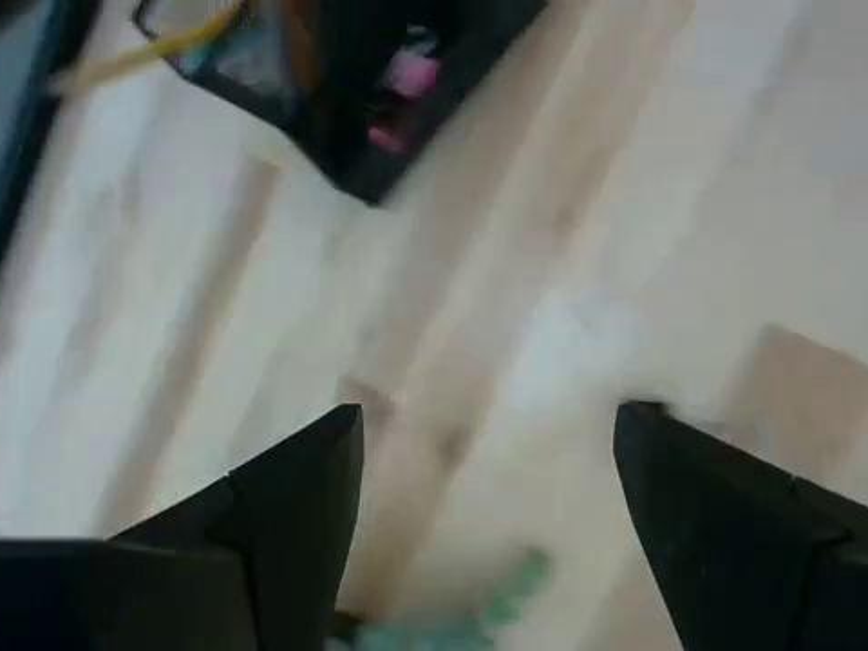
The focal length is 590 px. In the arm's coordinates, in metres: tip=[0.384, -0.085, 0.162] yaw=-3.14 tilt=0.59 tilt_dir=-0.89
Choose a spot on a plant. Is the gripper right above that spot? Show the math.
Plant: pixel (487, 608)
Where the gripper would land: (608, 406)
Error right in the image ~ -0.059 m
Error up in the image ~ -0.097 m
Image right, in the arm's axes = (cos(yaw), sin(yaw)) = (cos(-3.14), sin(-3.14)) = (-1.000, -0.002)
Image up, in the arm's axes = (-sin(yaw), cos(yaw)) = (0.002, -1.000)
Move = error right * image right + error up * image up = -0.059 * (-1.000, -0.002) + (-0.097) * (0.002, -1.000) = (0.059, 0.097) m
New position = tip + move = (0.384, -0.085) + (0.059, 0.097) = (0.443, 0.012) m
Distance to move = sqrt(0.059**2 + 0.097**2) = 0.114 m
Lined up (within 0.02 m)? 0.114 >= 0.02, so no
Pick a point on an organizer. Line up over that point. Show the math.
Organizer: pixel (382, 91)
Where the gripper would land: (608, 406)
Error right in the image ~ -0.108 m
Error up in the image ~ 0.163 m
Image right, in the arm's axes = (cos(yaw), sin(yaw)) = (cos(-3.14), sin(-3.14)) = (-1.000, -0.002)
Image up, in the arm's axes = (-sin(yaw), cos(yaw)) = (0.002, -1.000)
Move = error right * image right + error up * image up = -0.108 * (-1.000, -0.002) + 0.163 * (0.002, -1.000) = (0.108, -0.163) m
New position = tip + move = (0.384, -0.085) + (0.108, -0.163) = (0.492, -0.248) m
Distance to move = sqrt(0.108**2 + (-0.163)**2) = 0.196 m
Lined up before moving (within 0.02 m)? 0.196 >= 0.02, so no
